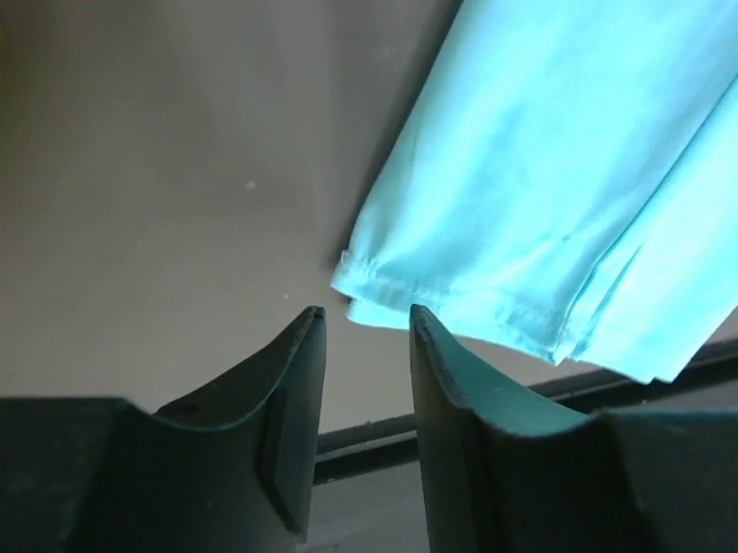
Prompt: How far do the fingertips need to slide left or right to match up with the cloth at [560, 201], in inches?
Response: Right: 3.3 in.

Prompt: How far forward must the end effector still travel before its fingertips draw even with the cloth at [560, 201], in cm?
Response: 7.4 cm.

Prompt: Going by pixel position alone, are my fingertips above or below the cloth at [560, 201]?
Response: Below.

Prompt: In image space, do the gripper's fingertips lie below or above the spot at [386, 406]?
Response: Above.

